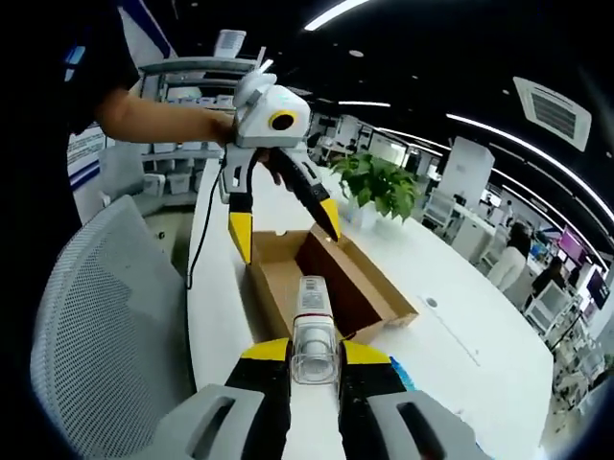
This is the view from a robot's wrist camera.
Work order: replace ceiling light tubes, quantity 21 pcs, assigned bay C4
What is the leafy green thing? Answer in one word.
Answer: Plant
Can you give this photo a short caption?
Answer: Two grippers at work in an office
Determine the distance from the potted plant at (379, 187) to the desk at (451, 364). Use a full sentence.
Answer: A string stretched from the potted plant at (379, 187) to the desk at (451, 364) would measure 612 millimeters.
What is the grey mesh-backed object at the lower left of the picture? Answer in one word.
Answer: Chair
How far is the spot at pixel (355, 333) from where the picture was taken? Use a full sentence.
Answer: Relative to the camera, the spot at pixel (355, 333) sits at a depth of 271 millimeters.
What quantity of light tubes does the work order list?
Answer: 21 pcs
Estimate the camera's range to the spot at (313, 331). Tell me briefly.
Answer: The depth of the spot at (313, 331) is 119 millimeters.
